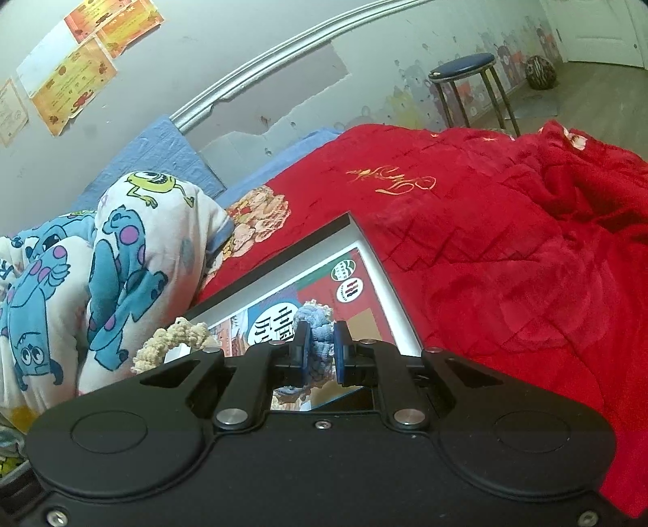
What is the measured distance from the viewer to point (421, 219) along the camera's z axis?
0.29m

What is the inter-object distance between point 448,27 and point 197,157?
4.620ft

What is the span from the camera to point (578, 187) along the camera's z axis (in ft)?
0.63

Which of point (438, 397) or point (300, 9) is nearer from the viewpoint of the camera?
point (438, 397)

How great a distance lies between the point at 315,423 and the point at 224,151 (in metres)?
1.17

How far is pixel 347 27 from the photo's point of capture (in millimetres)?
1027

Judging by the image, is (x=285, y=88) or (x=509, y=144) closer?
(x=509, y=144)

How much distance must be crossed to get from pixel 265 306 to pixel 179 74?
1036mm

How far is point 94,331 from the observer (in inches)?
15.52

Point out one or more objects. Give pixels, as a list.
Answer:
- pale blue crocheted scrunchie (314, 320)

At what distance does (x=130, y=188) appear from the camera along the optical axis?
46.3 centimetres

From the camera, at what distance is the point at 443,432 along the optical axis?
0.05 meters

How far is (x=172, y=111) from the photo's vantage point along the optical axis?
37.26 inches

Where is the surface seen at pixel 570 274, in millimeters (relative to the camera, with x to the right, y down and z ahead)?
(184, 14, 169)

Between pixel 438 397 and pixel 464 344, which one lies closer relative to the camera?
pixel 438 397

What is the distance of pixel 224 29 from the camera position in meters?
0.88

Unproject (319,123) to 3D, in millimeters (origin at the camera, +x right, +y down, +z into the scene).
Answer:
(-13, -537, 1155)

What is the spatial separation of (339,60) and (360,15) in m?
0.27
